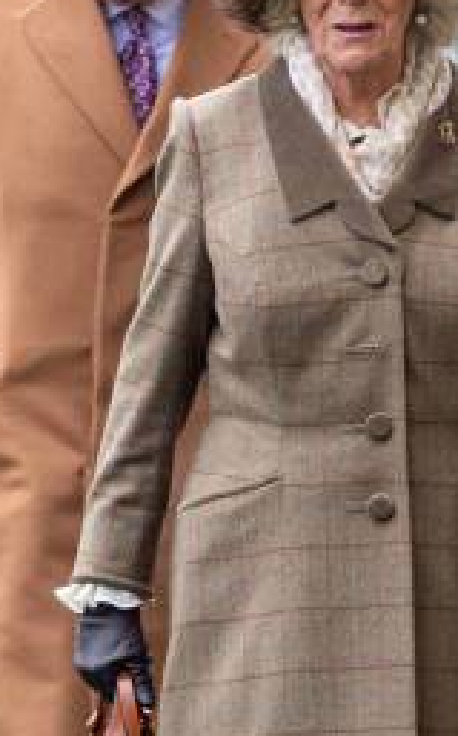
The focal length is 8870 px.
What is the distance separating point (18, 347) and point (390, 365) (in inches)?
81.8

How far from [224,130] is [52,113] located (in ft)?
5.86

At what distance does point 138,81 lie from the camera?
46.3ft

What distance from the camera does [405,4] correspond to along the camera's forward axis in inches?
479

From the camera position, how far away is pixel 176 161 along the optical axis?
12.3 meters

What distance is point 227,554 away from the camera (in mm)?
12074

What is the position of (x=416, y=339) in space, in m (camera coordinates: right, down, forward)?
(0.25, -0.04, 12.02)

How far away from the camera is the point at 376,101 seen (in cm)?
1227

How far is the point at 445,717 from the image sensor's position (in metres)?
12.1

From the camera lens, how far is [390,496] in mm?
11951

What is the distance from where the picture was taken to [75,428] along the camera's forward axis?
45.8ft

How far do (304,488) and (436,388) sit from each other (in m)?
0.23

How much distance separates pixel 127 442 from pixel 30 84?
1915 millimetres

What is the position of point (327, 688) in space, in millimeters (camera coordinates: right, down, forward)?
(133, 432, 11960)

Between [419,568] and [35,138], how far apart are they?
7.01 ft

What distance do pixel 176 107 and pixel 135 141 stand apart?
1604 mm

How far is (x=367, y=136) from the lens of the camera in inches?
480

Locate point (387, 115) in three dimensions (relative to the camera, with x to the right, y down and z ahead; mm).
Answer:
(219, -347, 12233)
